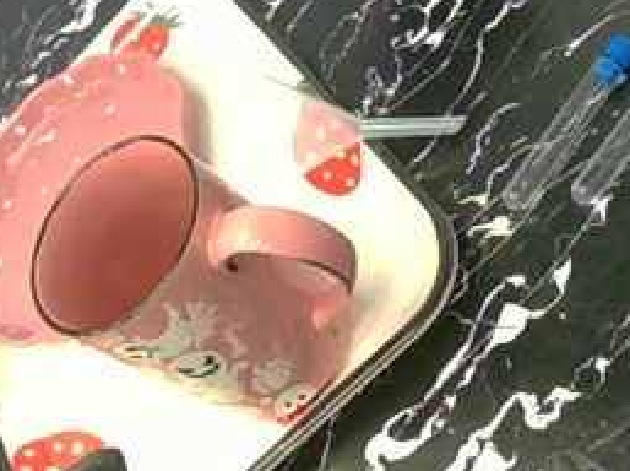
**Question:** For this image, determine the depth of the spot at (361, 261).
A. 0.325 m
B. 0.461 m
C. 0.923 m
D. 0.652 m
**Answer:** B

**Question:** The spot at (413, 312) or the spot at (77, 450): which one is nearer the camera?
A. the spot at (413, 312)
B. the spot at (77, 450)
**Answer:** A

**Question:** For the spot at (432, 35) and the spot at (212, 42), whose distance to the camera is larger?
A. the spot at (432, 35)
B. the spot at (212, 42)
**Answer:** B

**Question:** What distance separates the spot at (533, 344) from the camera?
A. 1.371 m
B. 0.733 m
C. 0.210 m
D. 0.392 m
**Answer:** D

